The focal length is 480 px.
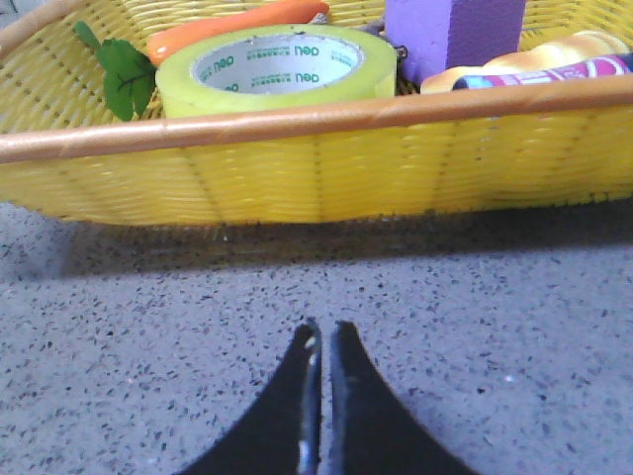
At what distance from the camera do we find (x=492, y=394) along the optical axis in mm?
151

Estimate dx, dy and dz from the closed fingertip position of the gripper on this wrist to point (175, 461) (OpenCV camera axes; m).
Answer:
(-0.043, 0.036, 0.025)

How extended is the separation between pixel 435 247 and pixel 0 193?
173mm

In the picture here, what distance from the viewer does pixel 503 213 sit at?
0.714 ft

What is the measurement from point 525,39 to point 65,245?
34.6 centimetres

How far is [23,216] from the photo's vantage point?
24.3cm

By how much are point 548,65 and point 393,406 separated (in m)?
0.214

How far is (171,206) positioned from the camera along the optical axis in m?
0.201

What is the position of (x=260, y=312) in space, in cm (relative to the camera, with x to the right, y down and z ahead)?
(-2.3, 3.2, 18.4)

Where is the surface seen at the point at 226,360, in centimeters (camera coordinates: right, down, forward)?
(-3.2, 4.6, 16.7)

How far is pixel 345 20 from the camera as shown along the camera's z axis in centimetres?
38.3

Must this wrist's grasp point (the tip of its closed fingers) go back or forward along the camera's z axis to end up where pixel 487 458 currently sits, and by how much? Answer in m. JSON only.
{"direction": "forward", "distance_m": 0.020}

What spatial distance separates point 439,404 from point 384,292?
49 mm

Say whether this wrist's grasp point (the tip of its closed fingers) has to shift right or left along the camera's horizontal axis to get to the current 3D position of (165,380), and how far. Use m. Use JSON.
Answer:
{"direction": "left", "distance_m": 0.052}

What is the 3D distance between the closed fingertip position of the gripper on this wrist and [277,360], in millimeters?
53

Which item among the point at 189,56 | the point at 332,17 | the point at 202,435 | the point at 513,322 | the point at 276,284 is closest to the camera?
the point at 202,435

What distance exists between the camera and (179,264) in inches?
8.17

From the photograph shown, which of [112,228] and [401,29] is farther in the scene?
[401,29]

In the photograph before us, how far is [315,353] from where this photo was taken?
0.096 meters

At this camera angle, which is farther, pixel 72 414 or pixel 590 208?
pixel 590 208

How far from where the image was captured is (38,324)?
18.7cm

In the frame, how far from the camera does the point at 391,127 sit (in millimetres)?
150

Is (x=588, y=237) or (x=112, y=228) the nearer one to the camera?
(x=588, y=237)

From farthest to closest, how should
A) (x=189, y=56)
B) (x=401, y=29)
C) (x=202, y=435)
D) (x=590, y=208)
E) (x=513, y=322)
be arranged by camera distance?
(x=401, y=29) > (x=189, y=56) > (x=590, y=208) > (x=513, y=322) > (x=202, y=435)

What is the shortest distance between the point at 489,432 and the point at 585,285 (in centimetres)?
7.5

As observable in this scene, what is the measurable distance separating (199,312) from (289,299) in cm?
3.5

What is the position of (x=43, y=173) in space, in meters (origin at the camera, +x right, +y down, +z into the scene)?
(-0.097, -0.019, 0.171)
